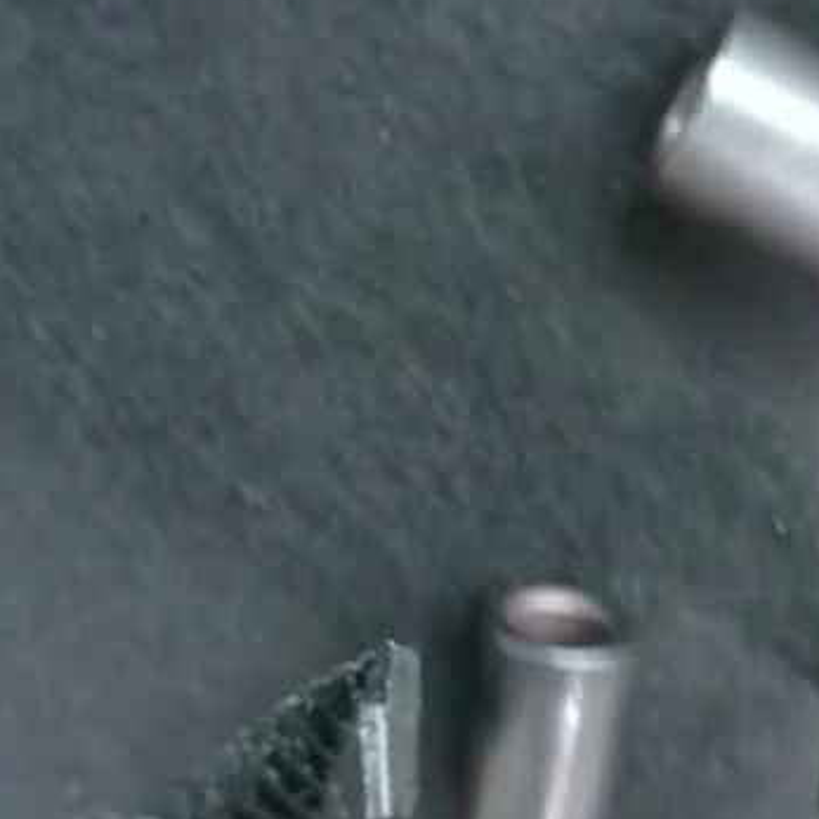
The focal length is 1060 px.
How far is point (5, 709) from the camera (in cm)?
13.3
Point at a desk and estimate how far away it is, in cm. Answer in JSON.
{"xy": [71, 317], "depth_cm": 11.4}
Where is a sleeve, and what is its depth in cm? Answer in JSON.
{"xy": [546, 747], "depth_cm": 12.1}
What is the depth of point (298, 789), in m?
0.11
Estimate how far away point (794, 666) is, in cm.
12.7
